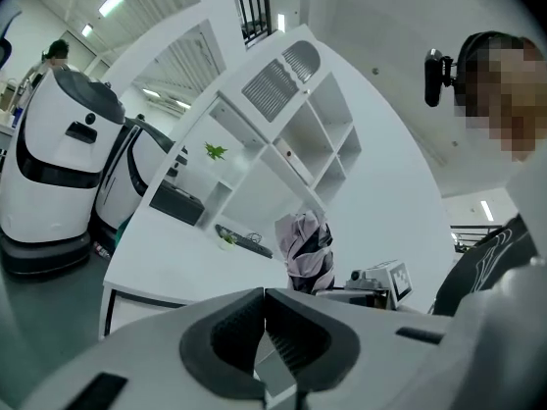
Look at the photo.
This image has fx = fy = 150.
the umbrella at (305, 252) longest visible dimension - 4 in
